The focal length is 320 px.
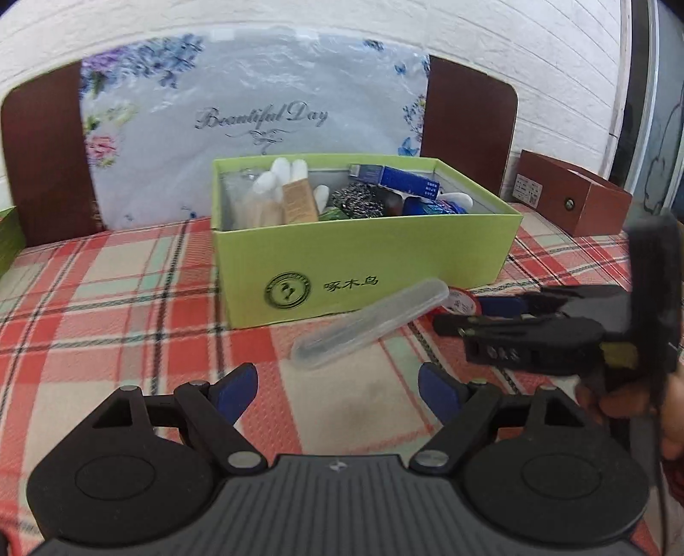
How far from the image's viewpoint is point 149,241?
0.33 metres

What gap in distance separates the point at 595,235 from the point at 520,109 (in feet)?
0.98

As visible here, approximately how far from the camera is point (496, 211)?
29.6cm

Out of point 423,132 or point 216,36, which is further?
point 423,132

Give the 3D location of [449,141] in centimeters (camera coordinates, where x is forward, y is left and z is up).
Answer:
(45.7, -18.4, 24.1)

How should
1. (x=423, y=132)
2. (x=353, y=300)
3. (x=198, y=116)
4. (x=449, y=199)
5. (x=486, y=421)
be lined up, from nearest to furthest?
(x=486, y=421), (x=353, y=300), (x=449, y=199), (x=198, y=116), (x=423, y=132)

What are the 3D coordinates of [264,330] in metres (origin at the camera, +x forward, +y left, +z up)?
(0.240, 0.056, -0.032)

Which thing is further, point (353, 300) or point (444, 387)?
point (353, 300)

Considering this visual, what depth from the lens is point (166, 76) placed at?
0.913 ft

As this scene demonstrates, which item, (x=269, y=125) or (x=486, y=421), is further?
(x=269, y=125)

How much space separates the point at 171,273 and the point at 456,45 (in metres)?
0.53

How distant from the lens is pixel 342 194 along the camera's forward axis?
0.28 m

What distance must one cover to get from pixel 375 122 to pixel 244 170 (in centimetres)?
21.4

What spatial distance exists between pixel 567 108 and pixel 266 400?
2.679 feet

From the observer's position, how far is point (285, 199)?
24.6 cm

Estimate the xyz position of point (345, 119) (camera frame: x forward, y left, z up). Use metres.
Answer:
(0.389, -0.011, 0.231)

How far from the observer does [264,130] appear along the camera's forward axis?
0.36 m

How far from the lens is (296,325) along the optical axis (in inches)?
9.75

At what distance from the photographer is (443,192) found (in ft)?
1.23

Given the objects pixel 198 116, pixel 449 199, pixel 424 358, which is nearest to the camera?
pixel 424 358

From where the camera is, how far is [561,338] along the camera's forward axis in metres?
0.13

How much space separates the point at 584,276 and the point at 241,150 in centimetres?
51.2

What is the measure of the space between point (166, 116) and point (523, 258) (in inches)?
19.71
